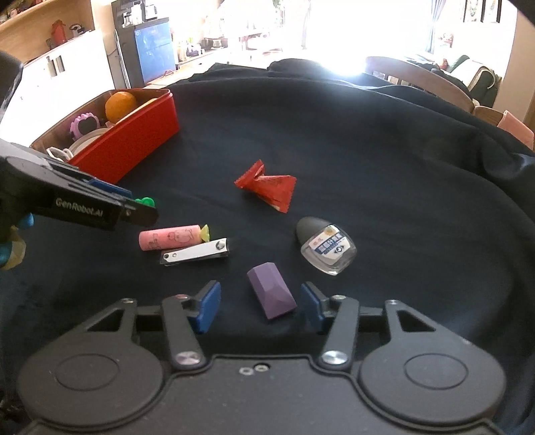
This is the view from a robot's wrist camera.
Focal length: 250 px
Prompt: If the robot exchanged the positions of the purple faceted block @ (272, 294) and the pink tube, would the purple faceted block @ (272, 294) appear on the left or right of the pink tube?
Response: Left.

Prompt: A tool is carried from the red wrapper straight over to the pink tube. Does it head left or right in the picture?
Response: Left.

